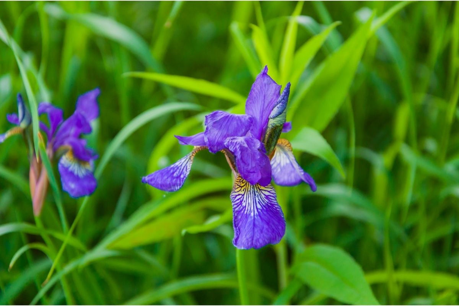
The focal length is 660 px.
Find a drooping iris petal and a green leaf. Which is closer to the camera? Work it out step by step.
Drooping iris petal: pixel (256, 215), depth ≈ 25.2 cm
Green leaf: pixel (192, 85), depth ≈ 32.0 cm
Comparison: 25.2 < 32.0
Answer: drooping iris petal
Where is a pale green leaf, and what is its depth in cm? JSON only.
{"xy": [316, 147], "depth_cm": 28.2}
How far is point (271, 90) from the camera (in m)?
0.261
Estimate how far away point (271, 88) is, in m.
0.261
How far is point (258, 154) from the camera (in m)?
0.252
